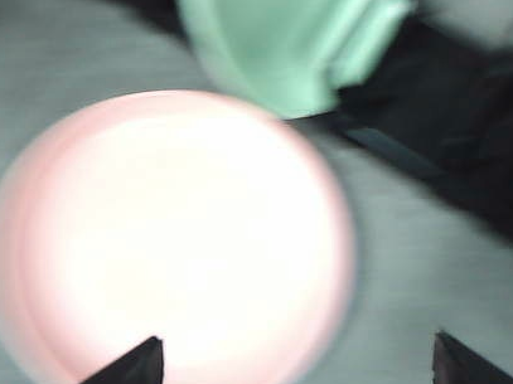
My fingers vs the pink plate @ 168,249: how far apart, left to right?
a. 8 cm right b. 8 cm left
-> b
Is 50 cm more than the distance from the fingertips to the green plate @ 288,5?
a. No b. Yes
-> b
how far away is the pink plate @ 168,249 from the camera in this shot
a. 37 cm b. 17 cm c. 8 cm
-> a
